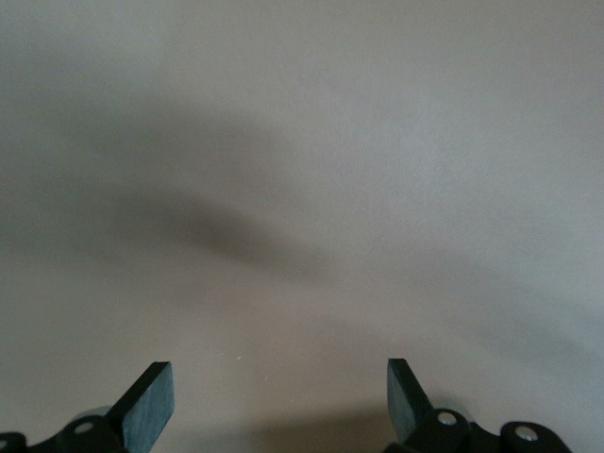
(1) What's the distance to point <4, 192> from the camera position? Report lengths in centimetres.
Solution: Looks like 26.3 centimetres.
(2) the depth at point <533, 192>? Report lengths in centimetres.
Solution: About 28.8 centimetres from the camera.
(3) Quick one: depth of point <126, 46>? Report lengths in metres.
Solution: 0.243 metres.
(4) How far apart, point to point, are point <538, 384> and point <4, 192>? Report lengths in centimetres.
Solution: ~47.3 centimetres
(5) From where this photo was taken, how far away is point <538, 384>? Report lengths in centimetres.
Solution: Roughly 33.6 centimetres.
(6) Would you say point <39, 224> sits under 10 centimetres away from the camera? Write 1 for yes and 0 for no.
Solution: 0
